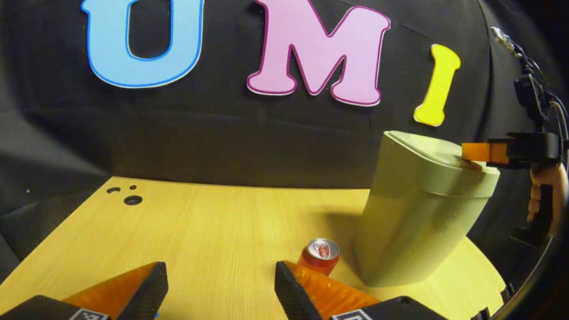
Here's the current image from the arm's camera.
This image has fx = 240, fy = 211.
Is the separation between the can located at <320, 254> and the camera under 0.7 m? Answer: Yes.
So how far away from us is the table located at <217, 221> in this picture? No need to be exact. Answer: Approximately 0.52 m.
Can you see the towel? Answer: No.
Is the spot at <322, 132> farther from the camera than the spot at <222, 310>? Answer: Yes.
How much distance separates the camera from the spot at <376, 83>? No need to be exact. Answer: Approximately 0.57 m.
